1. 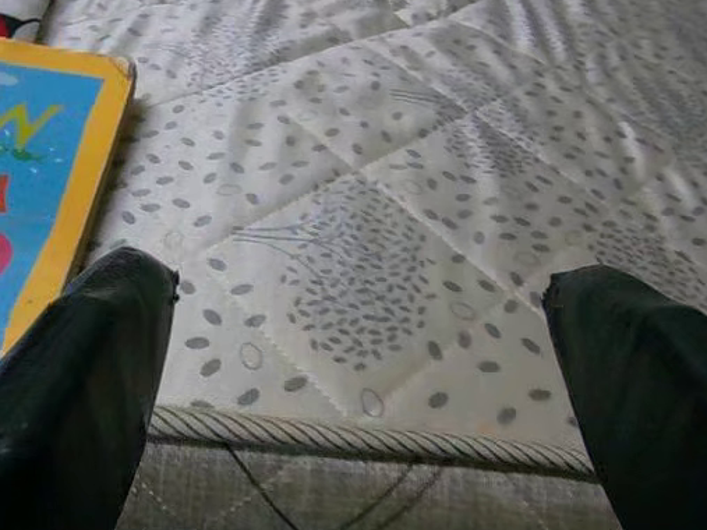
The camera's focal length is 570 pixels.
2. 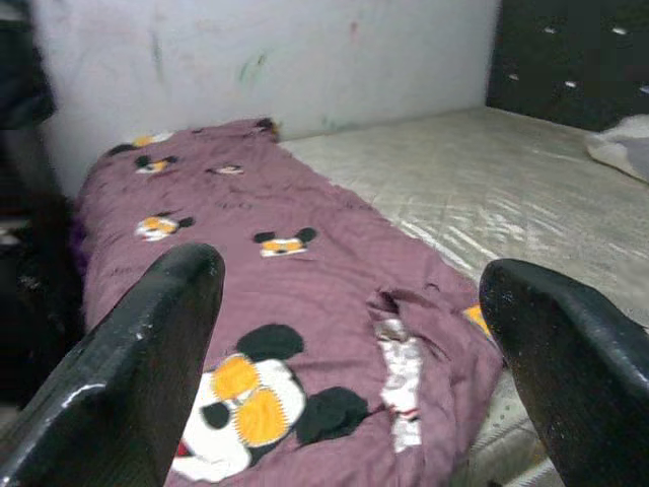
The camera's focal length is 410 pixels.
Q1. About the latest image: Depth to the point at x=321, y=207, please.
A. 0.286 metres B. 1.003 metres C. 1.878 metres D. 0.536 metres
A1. B

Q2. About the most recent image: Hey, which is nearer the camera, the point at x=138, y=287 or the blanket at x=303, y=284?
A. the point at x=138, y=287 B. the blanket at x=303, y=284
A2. A

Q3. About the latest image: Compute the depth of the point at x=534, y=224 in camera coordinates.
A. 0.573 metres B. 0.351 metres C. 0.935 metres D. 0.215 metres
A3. C

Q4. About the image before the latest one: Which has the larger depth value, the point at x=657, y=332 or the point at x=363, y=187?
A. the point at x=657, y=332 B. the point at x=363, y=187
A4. B

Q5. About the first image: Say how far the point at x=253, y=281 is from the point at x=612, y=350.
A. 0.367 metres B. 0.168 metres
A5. B

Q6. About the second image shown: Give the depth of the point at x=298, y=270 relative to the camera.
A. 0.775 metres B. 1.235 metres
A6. A

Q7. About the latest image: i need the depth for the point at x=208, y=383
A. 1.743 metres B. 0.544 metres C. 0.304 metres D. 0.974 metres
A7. B

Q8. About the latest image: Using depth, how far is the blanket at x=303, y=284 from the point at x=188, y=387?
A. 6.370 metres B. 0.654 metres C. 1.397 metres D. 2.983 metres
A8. B

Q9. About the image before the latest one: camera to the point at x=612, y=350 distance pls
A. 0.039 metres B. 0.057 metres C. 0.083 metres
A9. C

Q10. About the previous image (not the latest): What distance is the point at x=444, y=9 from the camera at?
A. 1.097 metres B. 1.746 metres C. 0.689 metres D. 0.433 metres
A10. D

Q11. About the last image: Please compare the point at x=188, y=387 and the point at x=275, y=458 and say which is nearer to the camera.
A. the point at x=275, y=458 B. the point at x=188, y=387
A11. B

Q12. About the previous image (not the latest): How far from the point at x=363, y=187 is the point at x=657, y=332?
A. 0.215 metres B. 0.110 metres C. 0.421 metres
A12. A

